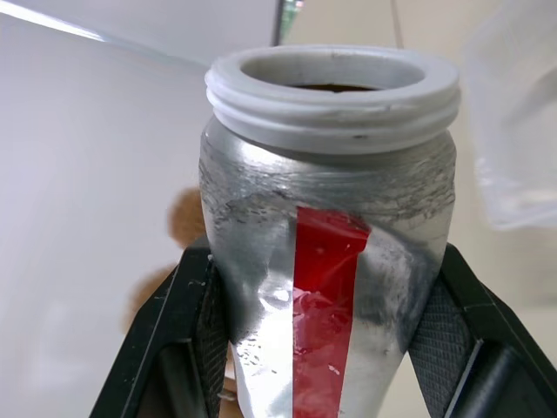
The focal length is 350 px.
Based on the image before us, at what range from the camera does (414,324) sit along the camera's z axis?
7.3 centimetres

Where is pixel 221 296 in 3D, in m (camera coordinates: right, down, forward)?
(-0.013, 0.019, 0.076)

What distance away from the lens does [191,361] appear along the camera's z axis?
2.41 inches

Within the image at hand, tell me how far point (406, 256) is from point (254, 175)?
31 millimetres

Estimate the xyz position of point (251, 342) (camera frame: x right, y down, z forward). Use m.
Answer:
(-0.006, 0.029, 0.075)

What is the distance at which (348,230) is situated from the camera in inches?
2.20

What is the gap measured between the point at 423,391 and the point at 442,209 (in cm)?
4.4

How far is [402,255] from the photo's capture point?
0.200 ft

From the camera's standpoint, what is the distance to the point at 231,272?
0.225 feet

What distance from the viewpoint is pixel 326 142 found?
0.05 metres

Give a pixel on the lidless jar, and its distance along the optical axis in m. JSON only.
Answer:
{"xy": [326, 260], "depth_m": 0.058}

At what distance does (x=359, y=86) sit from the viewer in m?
0.07

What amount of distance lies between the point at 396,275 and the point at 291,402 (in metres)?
0.04

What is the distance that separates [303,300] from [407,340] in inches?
1.19

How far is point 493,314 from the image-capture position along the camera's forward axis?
2.40 inches
